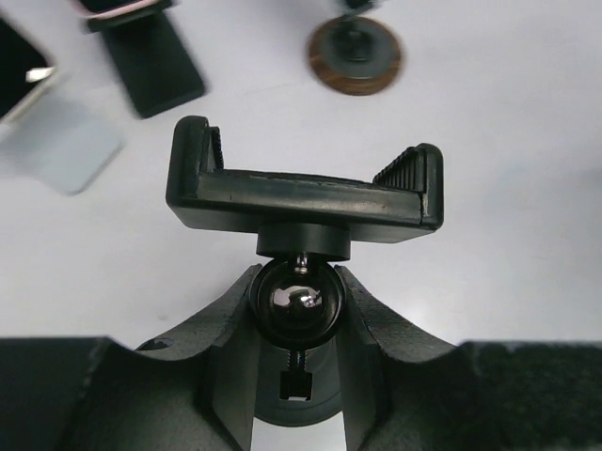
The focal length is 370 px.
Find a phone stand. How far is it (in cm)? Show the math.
Position in the image: (160, 75)
Edges: (116, 69), (182, 43)
Span in the image = sqrt((182 - 116)^2 + (69 - 43)^2) = 71 px
Real span ≈ 6.4 cm
Depth = focal length * real span / span in the image = 370 * 6.4 / 71 = 33.4 cm
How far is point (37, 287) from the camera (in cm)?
26.9
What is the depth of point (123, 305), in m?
0.266
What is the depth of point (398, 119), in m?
0.329
